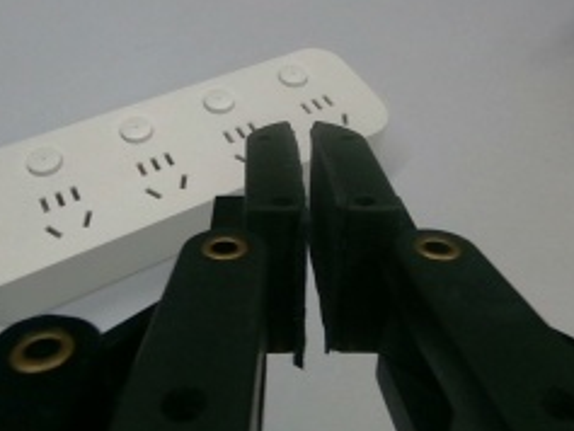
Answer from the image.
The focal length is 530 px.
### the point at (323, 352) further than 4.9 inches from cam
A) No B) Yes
B

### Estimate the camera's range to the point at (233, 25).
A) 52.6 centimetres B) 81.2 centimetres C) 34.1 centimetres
C

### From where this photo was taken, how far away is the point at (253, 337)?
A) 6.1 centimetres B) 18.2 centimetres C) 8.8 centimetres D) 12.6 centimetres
A

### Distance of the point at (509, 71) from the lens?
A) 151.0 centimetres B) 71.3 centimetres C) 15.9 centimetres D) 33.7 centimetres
D

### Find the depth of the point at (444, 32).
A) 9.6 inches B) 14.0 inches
B

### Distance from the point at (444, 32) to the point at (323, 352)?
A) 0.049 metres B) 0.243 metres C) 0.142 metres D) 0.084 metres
B

